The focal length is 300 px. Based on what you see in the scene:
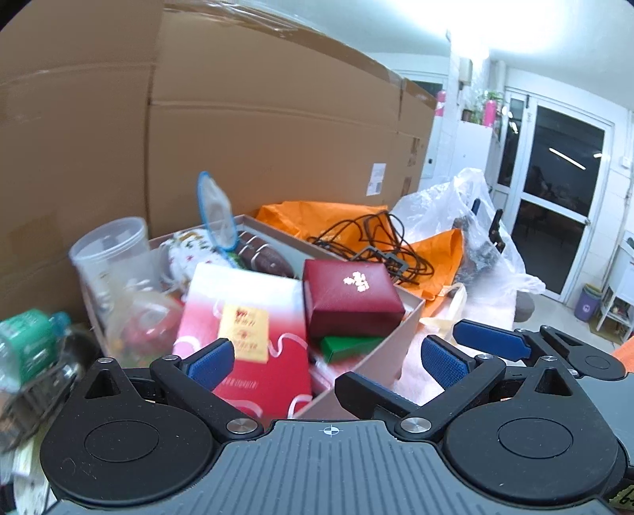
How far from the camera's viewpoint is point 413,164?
95.4cm

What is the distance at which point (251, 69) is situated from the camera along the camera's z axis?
358mm

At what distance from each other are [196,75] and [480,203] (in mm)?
568

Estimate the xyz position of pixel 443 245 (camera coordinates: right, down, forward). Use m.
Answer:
(0.235, -0.048, 0.573)

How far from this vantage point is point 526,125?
1914mm

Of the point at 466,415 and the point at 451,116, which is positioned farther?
the point at 451,116

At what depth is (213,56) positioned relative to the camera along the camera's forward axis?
0.995 feet

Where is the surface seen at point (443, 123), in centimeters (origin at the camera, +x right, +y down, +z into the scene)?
(56.7, -71.1, 125.3)

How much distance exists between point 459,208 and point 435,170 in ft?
2.670

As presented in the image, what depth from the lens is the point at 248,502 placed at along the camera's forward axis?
0.038m

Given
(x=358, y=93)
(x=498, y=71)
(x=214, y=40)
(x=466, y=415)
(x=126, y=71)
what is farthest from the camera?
(x=498, y=71)

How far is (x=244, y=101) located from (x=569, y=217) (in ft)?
8.967

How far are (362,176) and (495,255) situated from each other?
37.5 cm

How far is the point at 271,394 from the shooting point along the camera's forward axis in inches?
7.21

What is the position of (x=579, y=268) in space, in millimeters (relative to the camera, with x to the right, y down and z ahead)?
(2244, -1, 1952)

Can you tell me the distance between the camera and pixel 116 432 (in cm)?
4.8

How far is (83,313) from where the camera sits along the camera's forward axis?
28.5cm

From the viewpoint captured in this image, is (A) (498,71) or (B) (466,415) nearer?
(B) (466,415)

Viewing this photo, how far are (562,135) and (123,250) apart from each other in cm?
289.6

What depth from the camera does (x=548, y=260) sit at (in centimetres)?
216.3

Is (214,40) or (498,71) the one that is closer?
(214,40)

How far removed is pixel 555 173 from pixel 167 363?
2843 millimetres

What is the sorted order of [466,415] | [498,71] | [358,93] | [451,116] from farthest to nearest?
[498,71] > [451,116] > [358,93] > [466,415]
